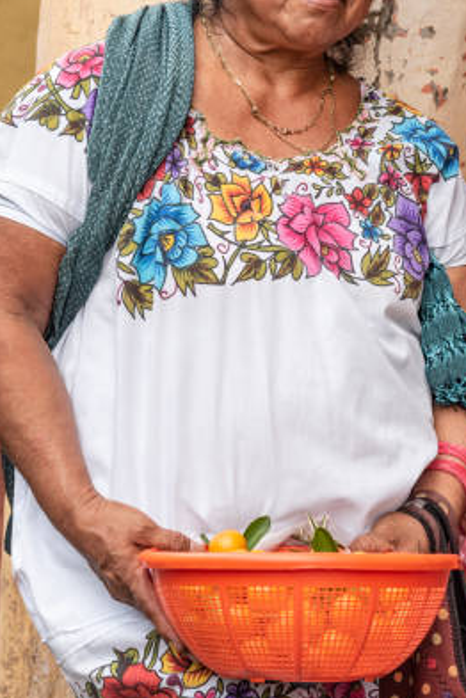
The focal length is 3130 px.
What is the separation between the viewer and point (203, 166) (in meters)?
4.41

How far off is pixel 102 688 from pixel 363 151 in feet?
2.86

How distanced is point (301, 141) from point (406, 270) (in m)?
0.24

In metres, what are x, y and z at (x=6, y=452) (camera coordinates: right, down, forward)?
(-0.32, 0.15, 4.45)

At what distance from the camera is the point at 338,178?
4.49 metres

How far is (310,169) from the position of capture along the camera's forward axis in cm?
447

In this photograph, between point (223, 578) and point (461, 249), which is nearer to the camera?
point (223, 578)

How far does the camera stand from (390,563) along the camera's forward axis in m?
4.02

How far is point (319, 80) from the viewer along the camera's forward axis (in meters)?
4.66

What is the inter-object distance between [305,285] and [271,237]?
82 mm

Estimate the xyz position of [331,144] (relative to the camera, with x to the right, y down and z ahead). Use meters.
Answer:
(0.14, -0.30, 4.55)

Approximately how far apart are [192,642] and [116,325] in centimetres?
49

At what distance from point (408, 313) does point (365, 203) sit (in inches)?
6.9

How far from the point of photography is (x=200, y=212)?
14.3ft

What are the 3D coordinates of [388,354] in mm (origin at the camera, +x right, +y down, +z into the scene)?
(222, 8, 4466)

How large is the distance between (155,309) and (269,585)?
0.52 meters

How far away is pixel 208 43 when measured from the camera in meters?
4.58

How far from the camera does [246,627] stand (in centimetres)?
404

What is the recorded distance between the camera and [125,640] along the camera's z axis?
4.36 metres
